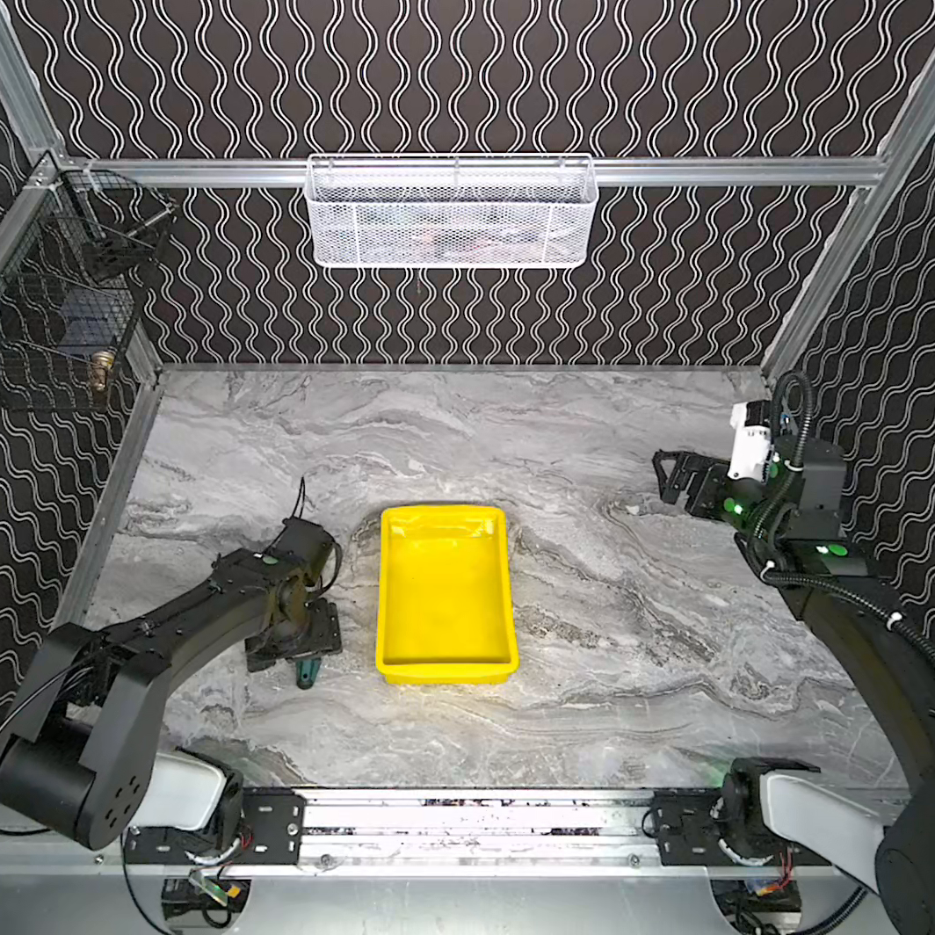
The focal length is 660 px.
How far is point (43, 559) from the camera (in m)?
0.932
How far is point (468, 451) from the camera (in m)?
1.107
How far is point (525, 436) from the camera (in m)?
1.135
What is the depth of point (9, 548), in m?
0.862
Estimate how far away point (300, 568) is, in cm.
73.2
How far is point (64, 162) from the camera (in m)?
0.924
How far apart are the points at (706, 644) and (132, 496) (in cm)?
89.1
